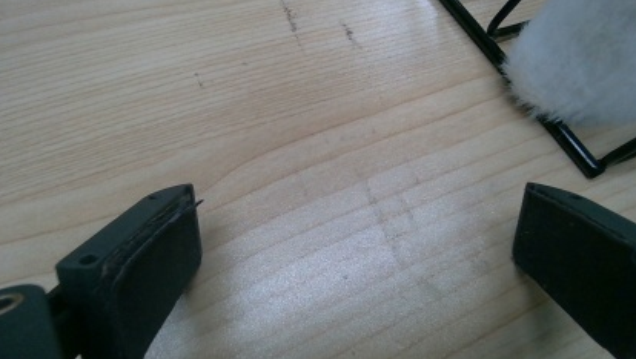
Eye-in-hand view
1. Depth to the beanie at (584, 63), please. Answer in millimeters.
Around 96mm.
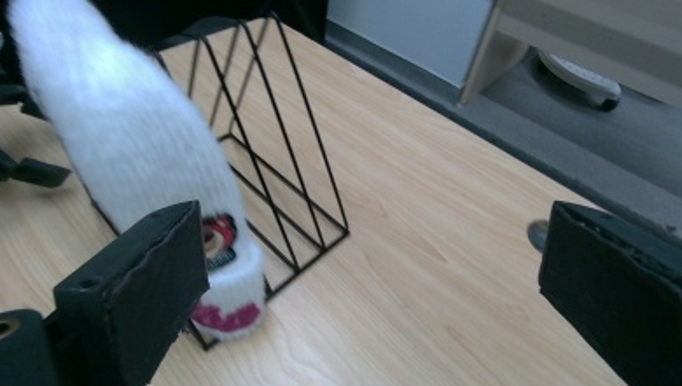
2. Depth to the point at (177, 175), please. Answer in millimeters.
Around 200mm.
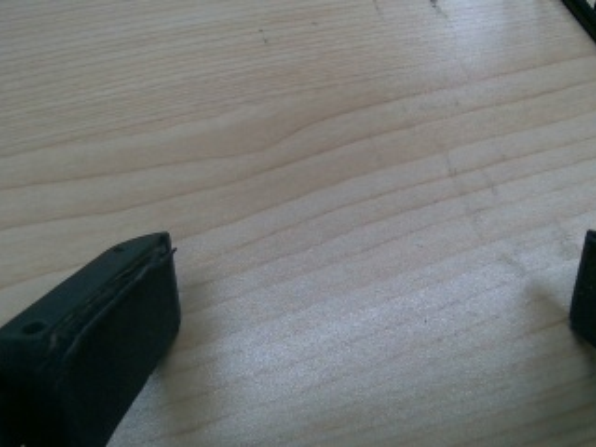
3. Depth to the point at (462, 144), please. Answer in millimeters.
Around 118mm.
